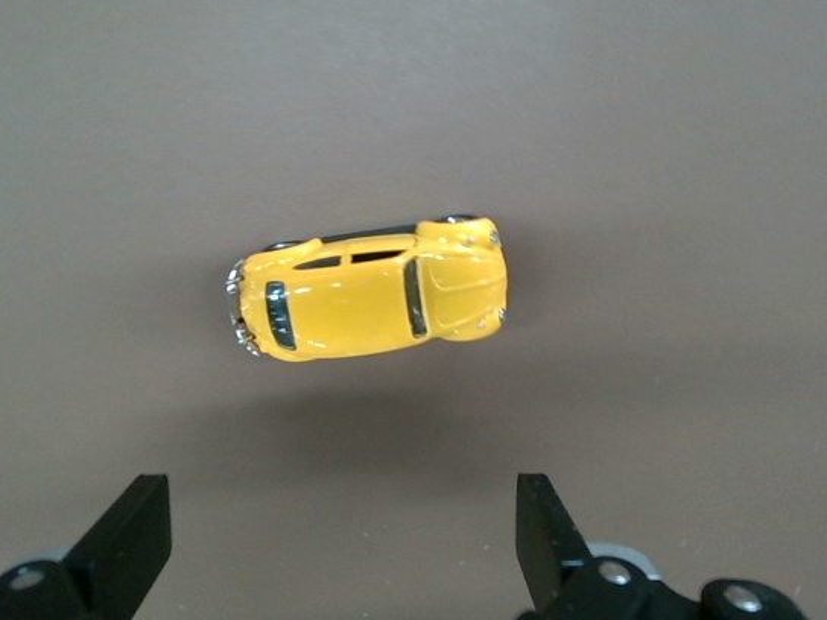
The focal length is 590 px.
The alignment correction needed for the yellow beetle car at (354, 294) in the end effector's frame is 1mm right and 47mm up.
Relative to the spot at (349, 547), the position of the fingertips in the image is higher.
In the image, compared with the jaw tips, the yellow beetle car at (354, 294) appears higher.
